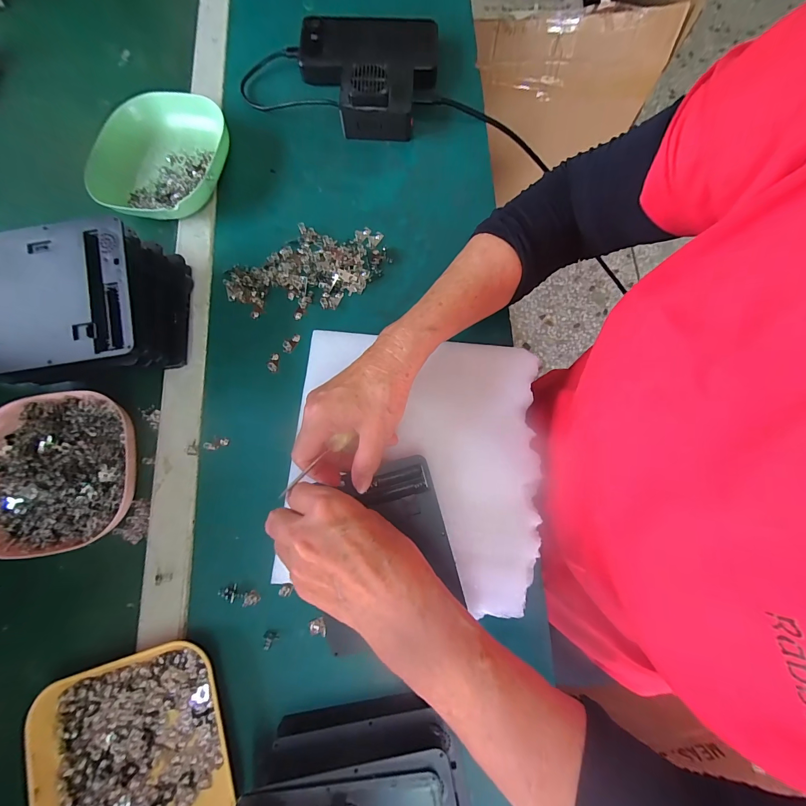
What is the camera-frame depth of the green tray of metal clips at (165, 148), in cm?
37.9
